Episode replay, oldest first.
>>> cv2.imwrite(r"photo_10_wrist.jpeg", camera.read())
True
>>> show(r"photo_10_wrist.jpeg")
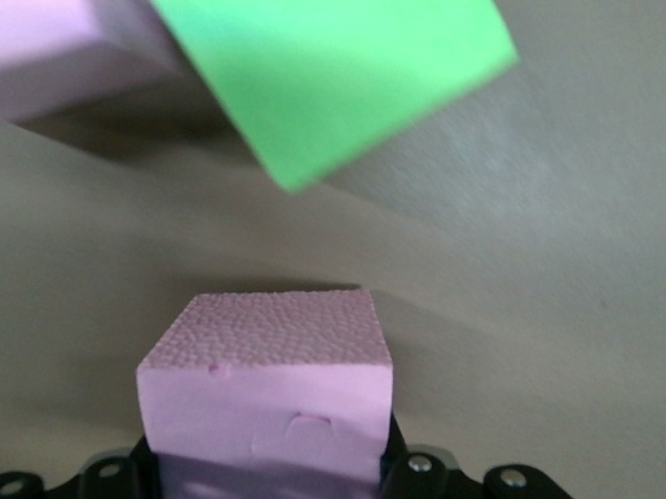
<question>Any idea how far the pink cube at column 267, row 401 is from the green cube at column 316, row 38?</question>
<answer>8.3cm.</answer>
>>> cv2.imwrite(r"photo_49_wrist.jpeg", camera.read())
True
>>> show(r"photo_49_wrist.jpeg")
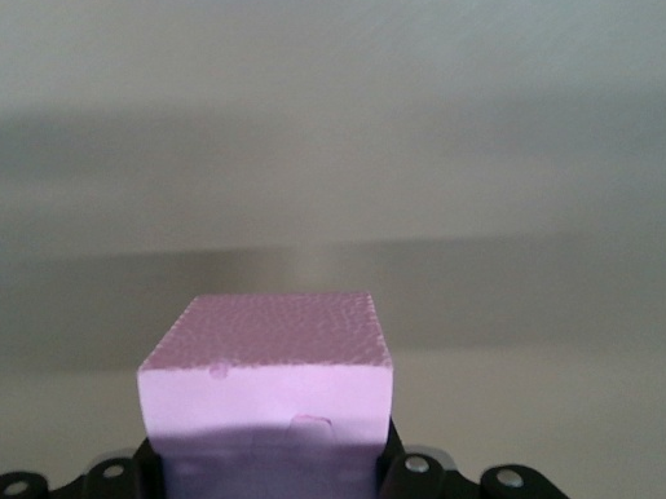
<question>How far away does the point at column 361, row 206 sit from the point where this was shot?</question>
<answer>25.4cm.</answer>
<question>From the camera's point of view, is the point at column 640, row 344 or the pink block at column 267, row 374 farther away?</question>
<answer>The point at column 640, row 344.</answer>
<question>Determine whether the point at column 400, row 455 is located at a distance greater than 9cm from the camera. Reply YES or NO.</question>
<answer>YES.</answer>
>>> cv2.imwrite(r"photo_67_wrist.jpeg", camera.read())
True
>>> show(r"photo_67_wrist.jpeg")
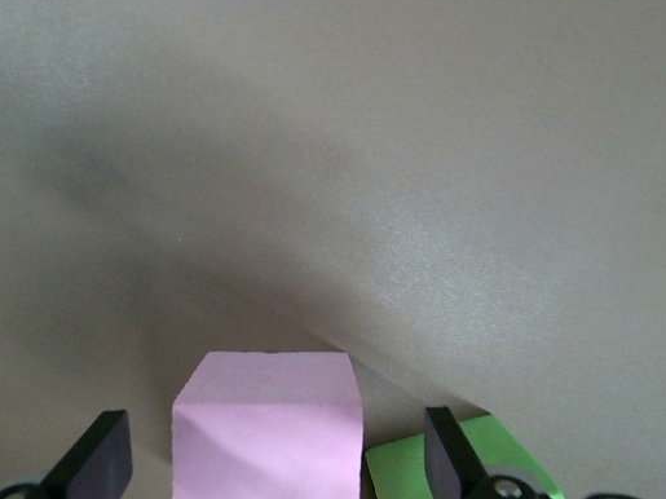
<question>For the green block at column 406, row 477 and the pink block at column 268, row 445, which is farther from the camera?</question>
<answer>The green block.</answer>
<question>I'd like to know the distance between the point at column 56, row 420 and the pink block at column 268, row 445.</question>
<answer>11.5cm.</answer>
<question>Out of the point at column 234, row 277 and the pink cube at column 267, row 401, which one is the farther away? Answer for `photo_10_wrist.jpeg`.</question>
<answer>The point at column 234, row 277.</answer>
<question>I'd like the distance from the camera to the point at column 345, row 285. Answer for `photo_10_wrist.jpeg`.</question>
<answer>17.9cm.</answer>
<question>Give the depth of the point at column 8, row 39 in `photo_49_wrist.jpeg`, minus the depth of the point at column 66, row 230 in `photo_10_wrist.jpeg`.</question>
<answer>4.0cm.</answer>
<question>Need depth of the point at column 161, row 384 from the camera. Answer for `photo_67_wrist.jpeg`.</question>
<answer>22.0cm.</answer>
